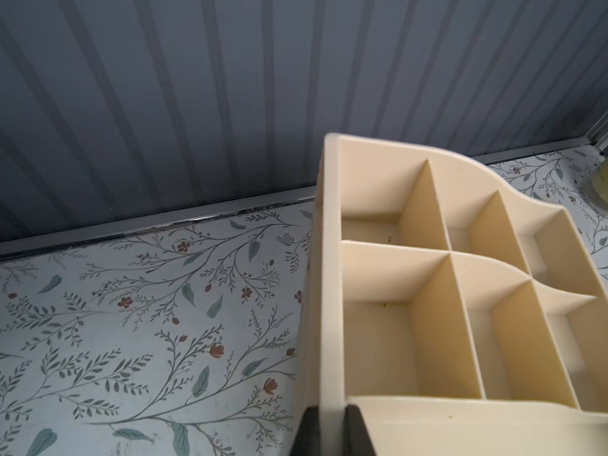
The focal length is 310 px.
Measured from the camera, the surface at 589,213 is 0.523 m away.
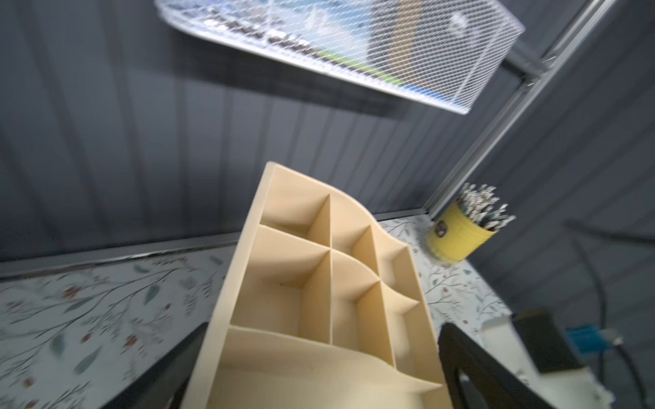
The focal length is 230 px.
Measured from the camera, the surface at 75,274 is 0.331 m away.
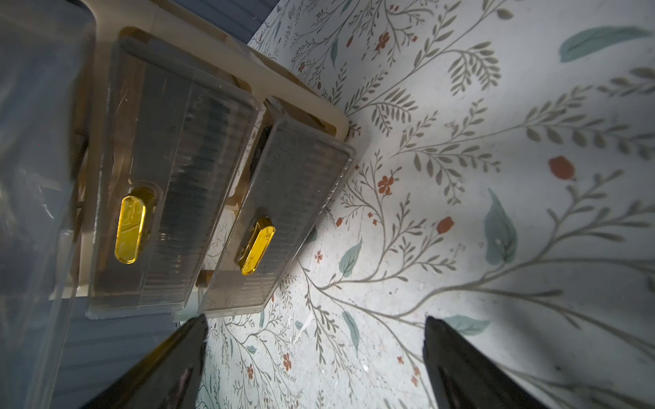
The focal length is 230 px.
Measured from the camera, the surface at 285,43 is 0.356 m away.
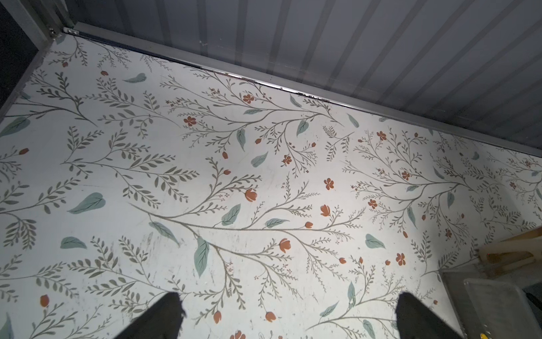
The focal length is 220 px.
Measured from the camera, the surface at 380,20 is 0.310 m away.
